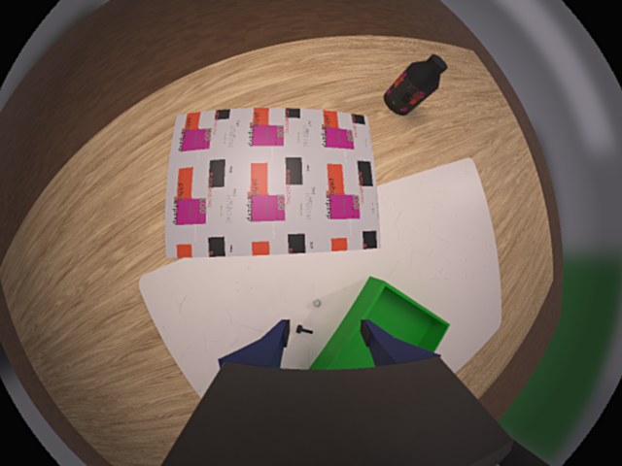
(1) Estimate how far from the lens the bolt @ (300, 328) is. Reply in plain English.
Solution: Measured from the camera, the bolt @ (300, 328) is 25.6cm away.
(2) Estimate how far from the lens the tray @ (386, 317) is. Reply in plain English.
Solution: Measured from the camera, the tray @ (386, 317) is 28.9cm away.
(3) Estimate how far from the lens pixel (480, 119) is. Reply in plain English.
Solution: Measured from the camera, pixel (480, 119) is 37.5cm away.
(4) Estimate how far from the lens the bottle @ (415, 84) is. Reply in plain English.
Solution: Measured from the camera, the bottle @ (415, 84) is 23.4cm away.
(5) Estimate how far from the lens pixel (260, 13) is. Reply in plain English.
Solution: Measured from the camera, pixel (260, 13) is 103.2cm away.
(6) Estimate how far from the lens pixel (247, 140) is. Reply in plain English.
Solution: Measured from the camera, pixel (247, 140) is 26.1cm away.
